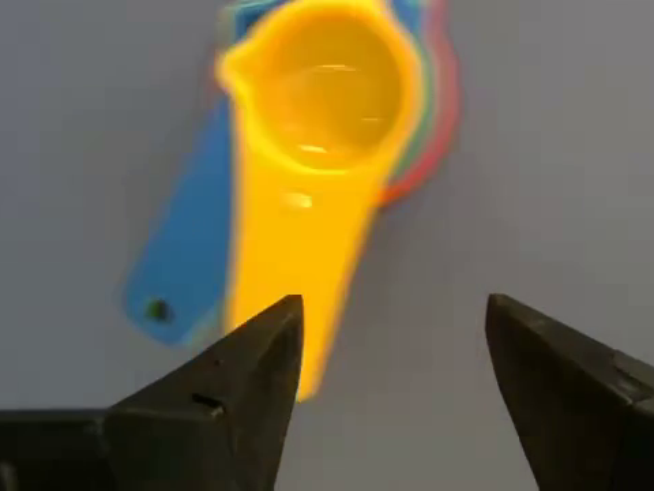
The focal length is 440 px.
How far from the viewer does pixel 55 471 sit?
38mm

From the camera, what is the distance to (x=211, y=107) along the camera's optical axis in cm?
21.2

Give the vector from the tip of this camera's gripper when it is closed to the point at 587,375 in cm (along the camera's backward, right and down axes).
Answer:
(4.3, 1.9, 0.1)

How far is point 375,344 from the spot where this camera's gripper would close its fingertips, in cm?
10.8

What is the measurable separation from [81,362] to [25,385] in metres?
0.030

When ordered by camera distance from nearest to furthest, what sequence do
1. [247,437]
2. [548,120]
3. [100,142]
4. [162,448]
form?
[162,448]
[247,437]
[548,120]
[100,142]

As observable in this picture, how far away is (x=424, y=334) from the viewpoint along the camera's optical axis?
0.687 ft

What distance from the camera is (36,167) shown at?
0.727ft

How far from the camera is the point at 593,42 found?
0.634ft

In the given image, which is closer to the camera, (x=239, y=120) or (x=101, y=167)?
(x=239, y=120)

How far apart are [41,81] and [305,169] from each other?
0.523 ft

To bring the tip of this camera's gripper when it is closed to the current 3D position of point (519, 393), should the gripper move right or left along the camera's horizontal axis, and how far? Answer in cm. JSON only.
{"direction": "right", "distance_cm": 1.9}

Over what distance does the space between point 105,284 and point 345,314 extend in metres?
0.115

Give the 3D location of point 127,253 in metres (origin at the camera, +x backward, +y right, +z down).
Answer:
(-0.220, -0.094, 0.004)

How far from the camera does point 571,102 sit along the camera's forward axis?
0.196 m

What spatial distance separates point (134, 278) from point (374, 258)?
4.01 inches

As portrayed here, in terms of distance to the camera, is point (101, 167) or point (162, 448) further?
point (101, 167)

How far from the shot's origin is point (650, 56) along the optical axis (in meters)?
0.191

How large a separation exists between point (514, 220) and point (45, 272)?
0.734 ft

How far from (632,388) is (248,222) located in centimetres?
10.9

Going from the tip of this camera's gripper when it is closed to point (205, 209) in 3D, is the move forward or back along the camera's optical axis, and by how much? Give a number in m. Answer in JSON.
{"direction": "forward", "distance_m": 0.039}

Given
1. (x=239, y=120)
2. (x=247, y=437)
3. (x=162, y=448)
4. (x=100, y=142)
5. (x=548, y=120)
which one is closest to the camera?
(x=162, y=448)

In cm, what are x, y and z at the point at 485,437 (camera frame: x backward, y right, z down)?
(-21.0, 7.7, 9.3)

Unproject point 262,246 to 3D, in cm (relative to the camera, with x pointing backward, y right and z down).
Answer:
(-14.1, -2.0, 0.0)

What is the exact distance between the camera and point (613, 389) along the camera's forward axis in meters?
0.060

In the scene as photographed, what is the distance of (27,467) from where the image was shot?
3.8 centimetres

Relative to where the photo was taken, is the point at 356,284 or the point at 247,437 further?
the point at 356,284
